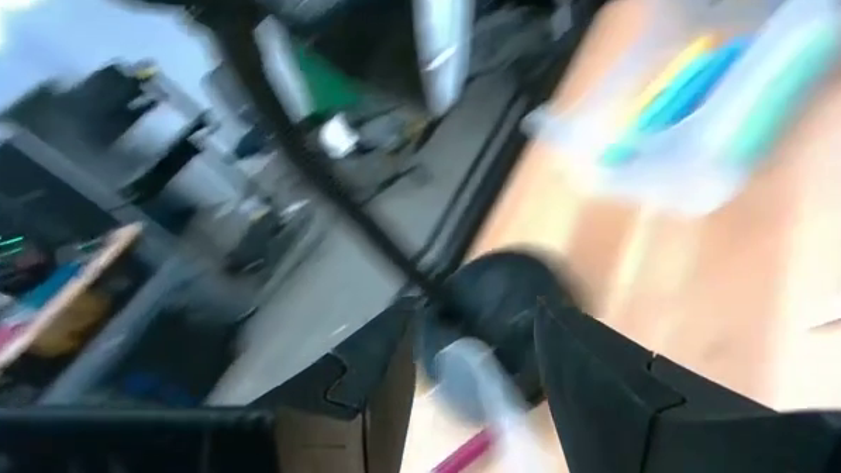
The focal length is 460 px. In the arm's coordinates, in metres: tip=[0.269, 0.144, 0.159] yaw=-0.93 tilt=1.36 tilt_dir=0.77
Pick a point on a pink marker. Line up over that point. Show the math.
Pink marker: at (462, 456)
Where the gripper would land: below the image
Gap right in the image ≈ -0.098 m
Gap up in the image ≈ 0.073 m
Image right, in the arm's axes = (cos(yaw), sin(yaw)) = (cos(-0.93), sin(-0.93)) = (0.598, -0.802)
Image up, in the arm's axes = (-sin(yaw), cos(yaw)) = (0.802, 0.598)
Move = gap right * image right + gap up * image up = -0.098 * (0.598, -0.802) + 0.073 * (0.802, 0.598) = (0.000, 0.122) m
Goal = tip + move = (0.269, 0.144) + (0.000, 0.122) = (0.269, 0.266) m
Distance to move = sqrt(0.000^2 + 0.122^2) = 0.122 m
Lined up already (within 0.02 m)? 0.122 >= 0.02, so no
